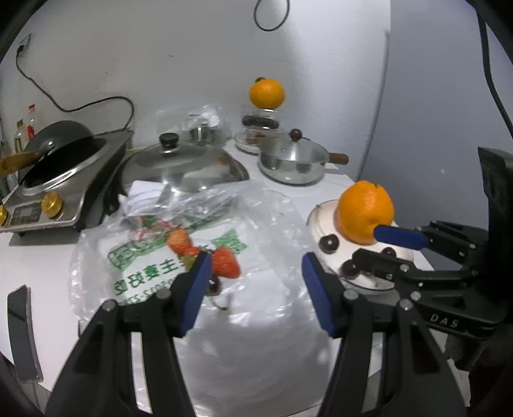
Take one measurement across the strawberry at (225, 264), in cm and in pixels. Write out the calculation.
Real size ~ 3.8 cm
Endpoints: (224, 246), (227, 278)
Size in pixels = sqrt((227 - 224)**2 + (278 - 246)**2) = 32 px
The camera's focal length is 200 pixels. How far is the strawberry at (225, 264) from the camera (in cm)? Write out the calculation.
Depth = focal length * real size / size in pixels = 200 * 3.8 / 32 = 23.8 cm
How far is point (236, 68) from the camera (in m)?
0.502
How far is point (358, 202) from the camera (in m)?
0.247
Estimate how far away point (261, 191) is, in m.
0.265
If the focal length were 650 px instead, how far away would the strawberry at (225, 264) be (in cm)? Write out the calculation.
Depth = focal length * real size / size in pixels = 650 * 3.8 / 32 = 77.2 cm
